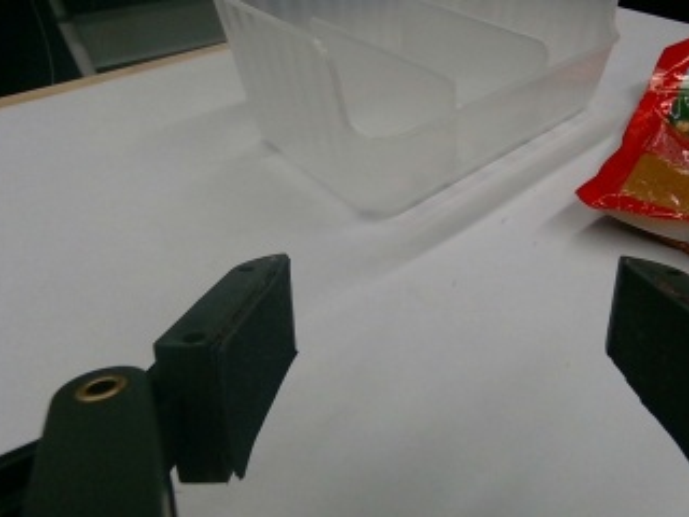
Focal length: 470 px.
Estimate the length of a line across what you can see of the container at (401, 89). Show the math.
True size ≈ 22.2 cm
Opposite edges: (250, 107), (582, 107)
Size in the image = 582 - 250 = 332 px
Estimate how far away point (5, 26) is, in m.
1.340
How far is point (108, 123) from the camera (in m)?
0.324
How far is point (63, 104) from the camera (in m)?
0.343
